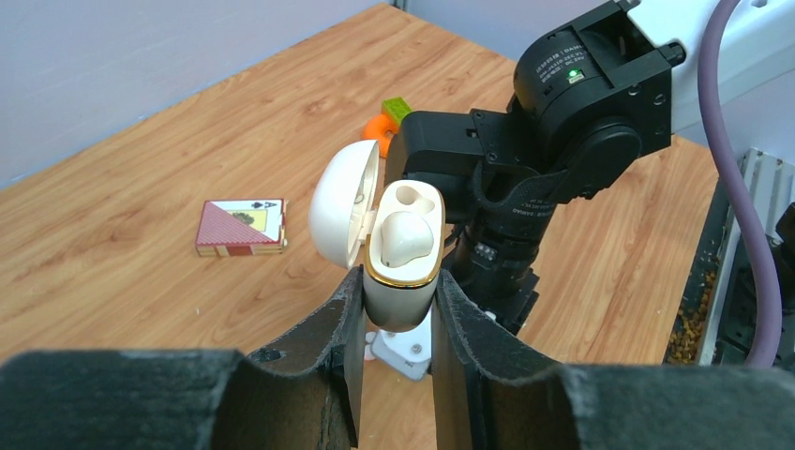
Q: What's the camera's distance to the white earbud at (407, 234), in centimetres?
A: 11.2 centimetres
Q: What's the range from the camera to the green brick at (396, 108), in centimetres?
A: 58.4 centimetres
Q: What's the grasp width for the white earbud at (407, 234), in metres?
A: 0.014 metres
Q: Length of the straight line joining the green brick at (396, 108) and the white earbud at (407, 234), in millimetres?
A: 504 millimetres
